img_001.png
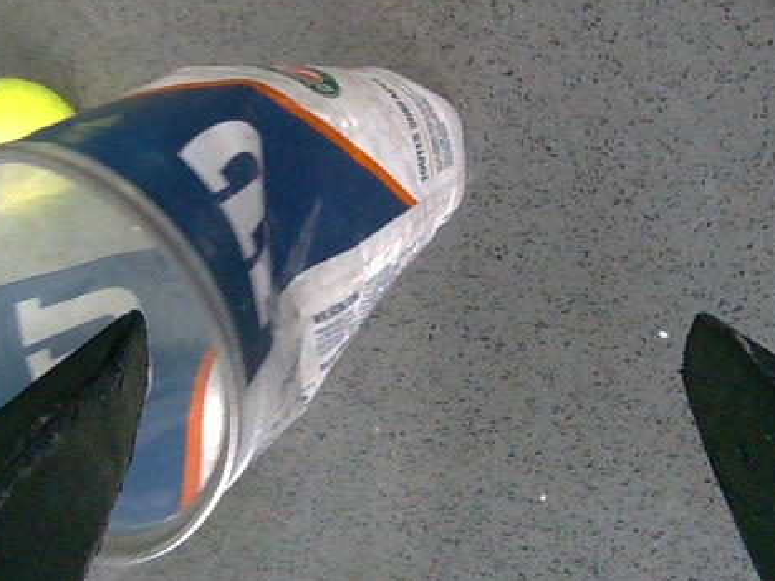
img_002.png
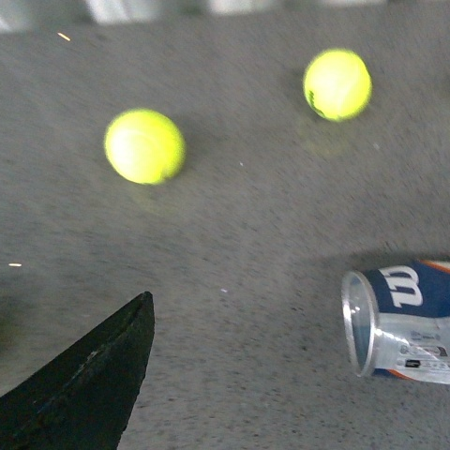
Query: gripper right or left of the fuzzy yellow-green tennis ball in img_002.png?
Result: Left
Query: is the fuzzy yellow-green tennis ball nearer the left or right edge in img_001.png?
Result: Left
